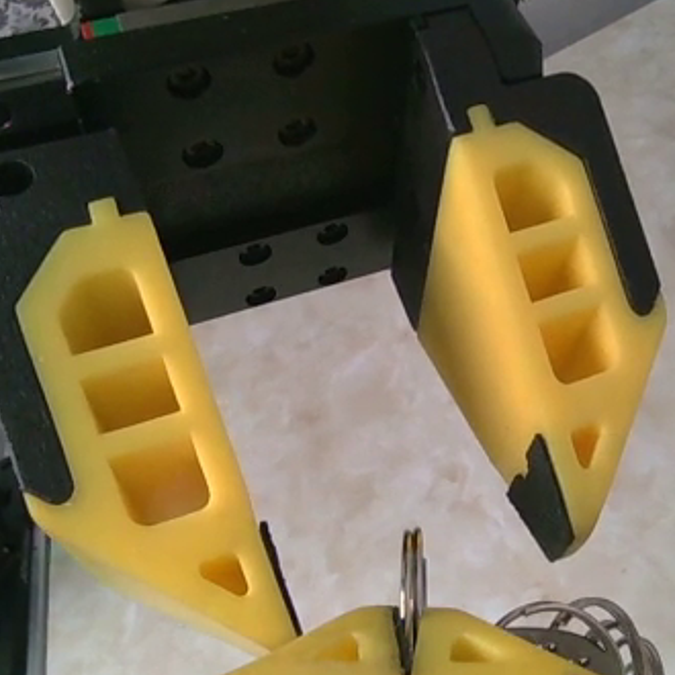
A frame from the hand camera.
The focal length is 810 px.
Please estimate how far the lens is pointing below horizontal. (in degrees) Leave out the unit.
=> 39
